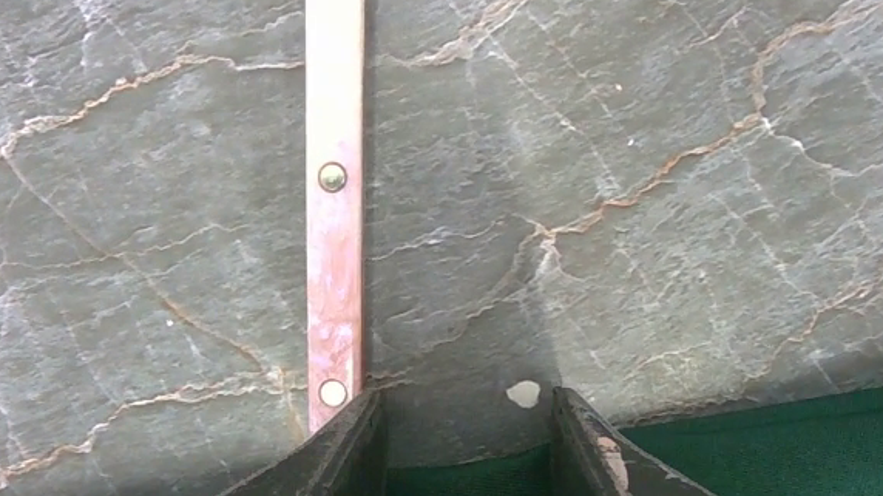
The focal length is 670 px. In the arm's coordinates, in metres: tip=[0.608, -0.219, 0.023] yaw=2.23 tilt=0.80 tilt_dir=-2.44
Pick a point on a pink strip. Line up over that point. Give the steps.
Pink strip: pixel (343, 212)
Where the gripper would land: (467, 402)
Offset right in the image ≈ -0.028 m
Offset up in the image ≈ 0.043 m
Image right, in the arm's axes = (cos(yaw), sin(yaw)) = (cos(2.23), sin(2.23)) = (-0.612, 0.790)
Image up, in the arm's axes = (-sin(yaw), cos(yaw)) = (-0.790, -0.612)
Move = offset right × image right + offset up × image up = -0.028 × (-0.612, 0.790) + 0.043 × (-0.790, -0.612) = (-0.017, -0.048) m
Target = tip + move = (0.608, -0.219) + (-0.017, -0.048) = (0.591, -0.267) m
Length of the move = √((-0.017)² + (-0.048)²) = 0.051 m
Lined up to begin with (within 0.02 m)? 0.051 ≥ 0.02, so no
